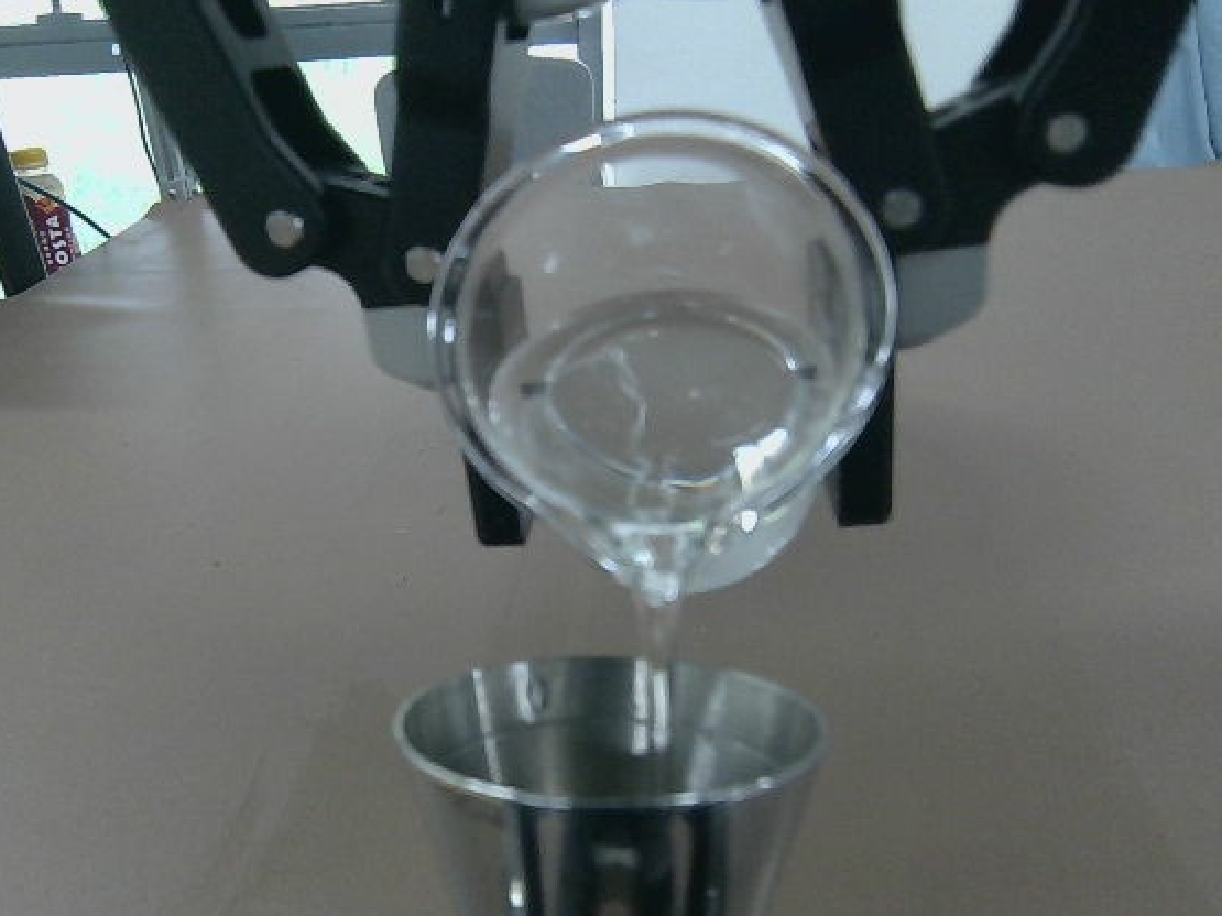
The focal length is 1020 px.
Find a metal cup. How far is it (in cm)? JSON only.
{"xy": [613, 837], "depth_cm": 13.1}
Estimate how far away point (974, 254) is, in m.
0.122
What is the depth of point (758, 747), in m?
0.175
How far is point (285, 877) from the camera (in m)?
0.331
